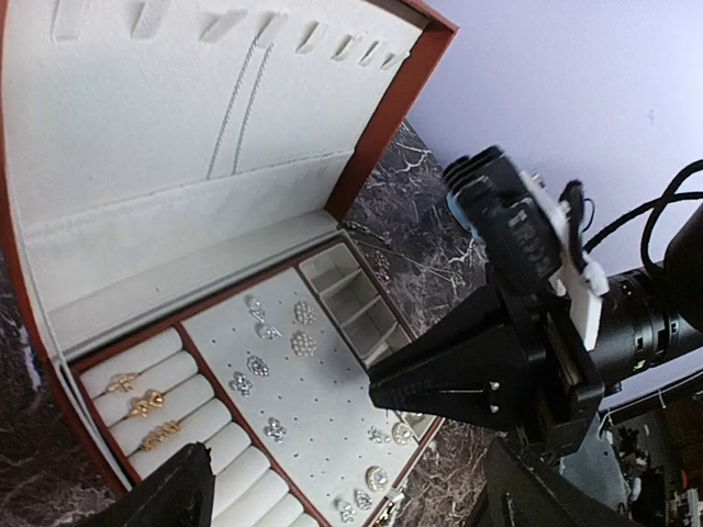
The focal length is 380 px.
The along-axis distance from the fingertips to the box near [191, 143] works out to 88 millimeters.
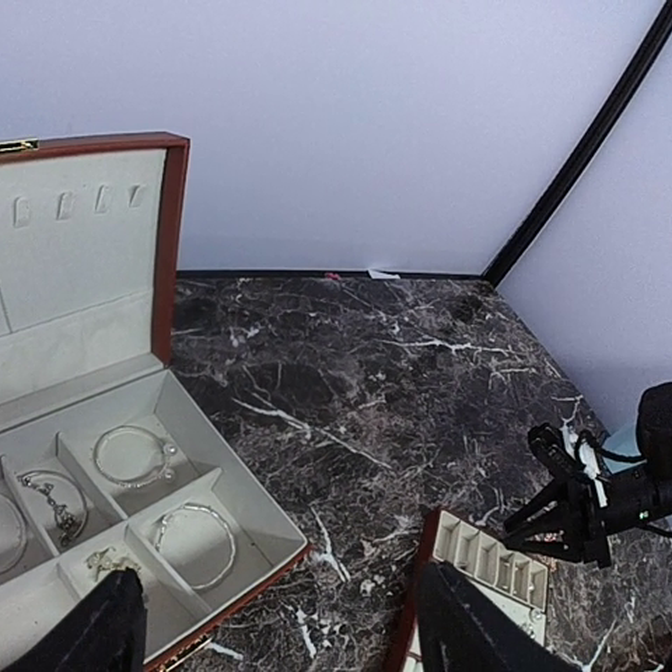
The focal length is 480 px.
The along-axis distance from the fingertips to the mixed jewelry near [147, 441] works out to 241 millimeters.
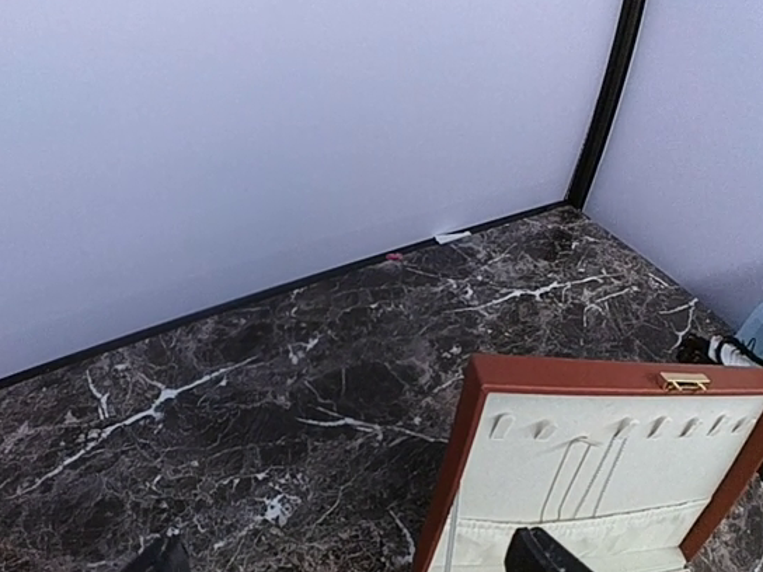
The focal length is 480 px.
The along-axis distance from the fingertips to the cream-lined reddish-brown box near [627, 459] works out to 124 millimeters.
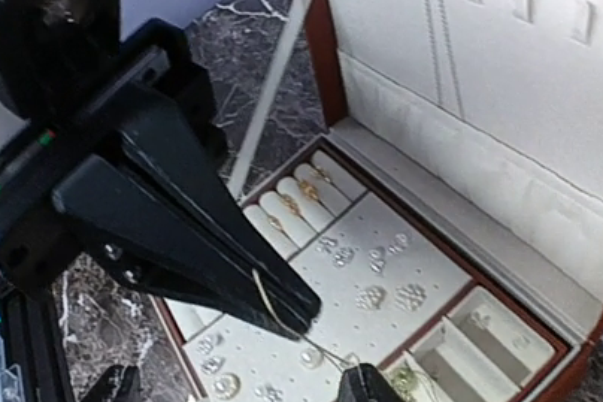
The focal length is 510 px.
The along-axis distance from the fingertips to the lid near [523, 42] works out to 114 millimeters.
